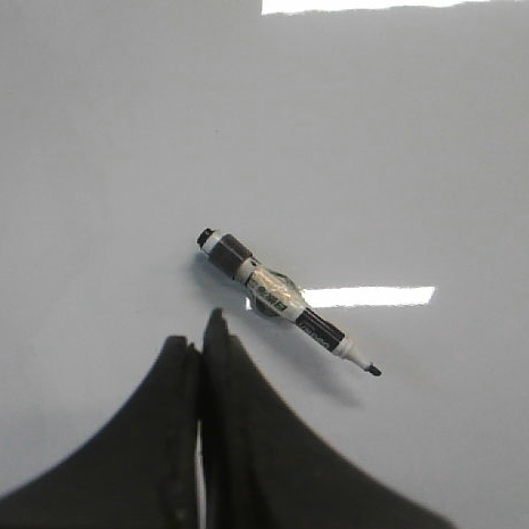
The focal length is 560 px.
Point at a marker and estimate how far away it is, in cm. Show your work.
Location: (275, 295)
Opposite edges: (199, 238), (381, 373)
Apparent size = sqrt((381 - 199)^2 + (373 - 238)^2) = 227 px
True size ≈ 13.7 cm
Distance = focal length * true size / apparent size = 560 * 13.7 / 227 = 33.8 cm
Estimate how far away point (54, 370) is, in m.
0.36
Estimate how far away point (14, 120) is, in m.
0.39
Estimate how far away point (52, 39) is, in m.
0.41
